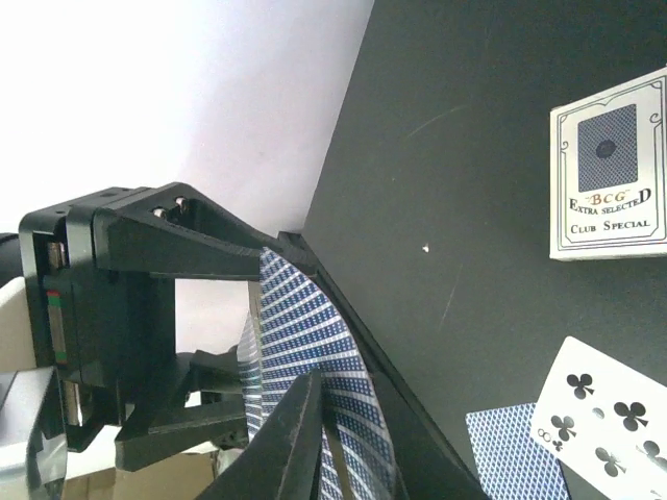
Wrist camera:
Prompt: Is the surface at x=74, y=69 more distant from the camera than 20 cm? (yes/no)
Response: yes

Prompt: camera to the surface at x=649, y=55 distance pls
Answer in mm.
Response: Around 213 mm.

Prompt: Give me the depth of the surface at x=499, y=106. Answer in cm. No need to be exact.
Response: The depth is 30 cm.

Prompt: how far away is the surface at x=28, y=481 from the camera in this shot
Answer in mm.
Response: 99 mm.

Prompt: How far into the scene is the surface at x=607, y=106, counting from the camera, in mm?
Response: Estimated at 211 mm.

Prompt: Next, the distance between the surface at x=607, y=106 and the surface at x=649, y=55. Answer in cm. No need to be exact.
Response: approx 4 cm

